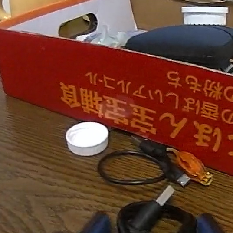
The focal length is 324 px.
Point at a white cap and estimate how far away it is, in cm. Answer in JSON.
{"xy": [87, 138], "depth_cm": 22.4}
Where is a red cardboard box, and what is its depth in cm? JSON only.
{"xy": [197, 108], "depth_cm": 19.2}
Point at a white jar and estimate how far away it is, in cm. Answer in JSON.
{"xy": [204, 14], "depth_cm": 25.7}
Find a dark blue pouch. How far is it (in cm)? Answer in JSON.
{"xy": [184, 39], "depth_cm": 20.7}
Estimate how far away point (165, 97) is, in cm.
19.8
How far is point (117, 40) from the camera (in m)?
0.225
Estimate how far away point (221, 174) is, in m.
0.210
